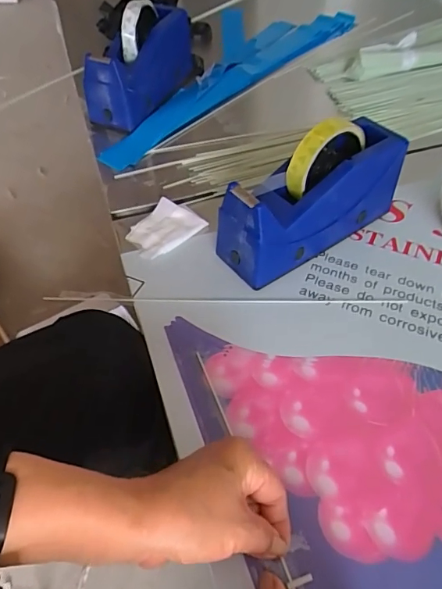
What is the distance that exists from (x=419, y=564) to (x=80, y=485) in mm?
231

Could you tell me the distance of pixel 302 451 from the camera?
34.7 cm

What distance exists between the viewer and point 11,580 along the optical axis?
0.66 m

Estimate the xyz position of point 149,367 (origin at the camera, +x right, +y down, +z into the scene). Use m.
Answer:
(-0.064, 0.065, 0.394)

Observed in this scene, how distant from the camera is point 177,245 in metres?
0.48

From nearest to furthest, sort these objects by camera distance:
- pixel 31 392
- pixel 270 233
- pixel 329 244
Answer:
pixel 31 392 < pixel 270 233 < pixel 329 244

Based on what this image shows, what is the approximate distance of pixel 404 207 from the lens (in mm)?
524

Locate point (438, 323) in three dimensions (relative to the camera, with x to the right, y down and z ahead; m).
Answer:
(0.206, 0.028, 0.420)

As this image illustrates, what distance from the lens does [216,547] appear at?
24.4 centimetres

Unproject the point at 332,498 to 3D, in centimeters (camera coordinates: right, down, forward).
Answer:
(8.2, 15.0, 32.4)

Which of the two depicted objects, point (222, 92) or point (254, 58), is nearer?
point (222, 92)

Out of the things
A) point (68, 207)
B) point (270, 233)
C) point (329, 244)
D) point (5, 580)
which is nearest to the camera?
point (270, 233)

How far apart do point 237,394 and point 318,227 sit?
18.3cm

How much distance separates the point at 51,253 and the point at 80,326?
0.81 m

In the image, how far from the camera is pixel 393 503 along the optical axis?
321 millimetres

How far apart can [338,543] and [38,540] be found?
0.654ft

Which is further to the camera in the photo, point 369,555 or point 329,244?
point 329,244

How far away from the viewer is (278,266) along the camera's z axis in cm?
43.9

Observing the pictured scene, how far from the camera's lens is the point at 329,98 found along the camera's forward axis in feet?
2.23

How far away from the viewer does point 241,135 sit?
61.7 centimetres

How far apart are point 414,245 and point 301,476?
28.6 centimetres

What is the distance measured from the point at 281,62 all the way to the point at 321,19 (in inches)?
6.63
